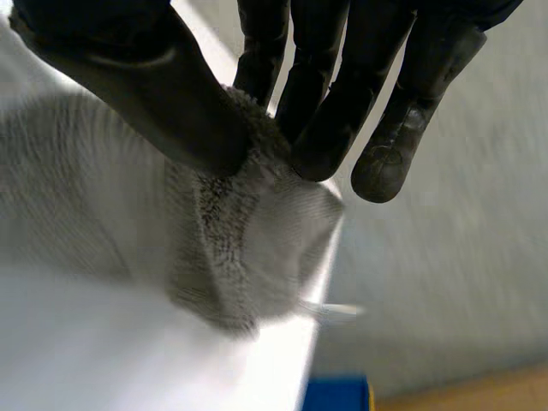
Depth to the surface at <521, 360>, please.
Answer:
28.7 inches
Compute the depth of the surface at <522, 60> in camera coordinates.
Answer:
19.6 inches
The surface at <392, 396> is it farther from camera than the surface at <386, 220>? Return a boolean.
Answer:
true
